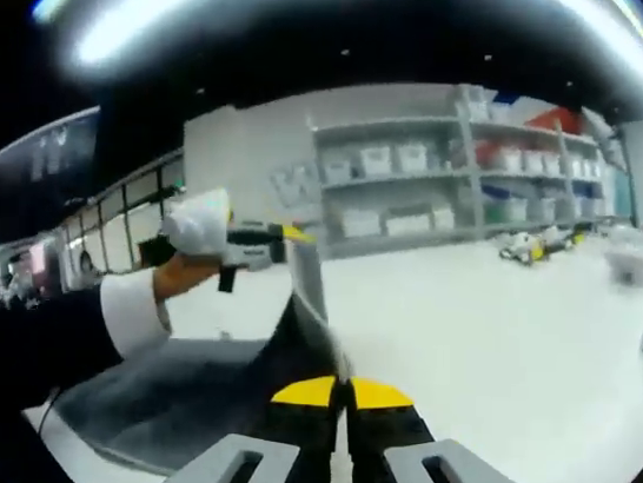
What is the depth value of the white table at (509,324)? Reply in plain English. Its depth is about 31 centimetres.
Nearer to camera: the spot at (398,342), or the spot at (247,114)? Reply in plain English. The nearer one is the spot at (398,342).
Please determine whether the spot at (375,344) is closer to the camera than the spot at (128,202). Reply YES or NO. YES
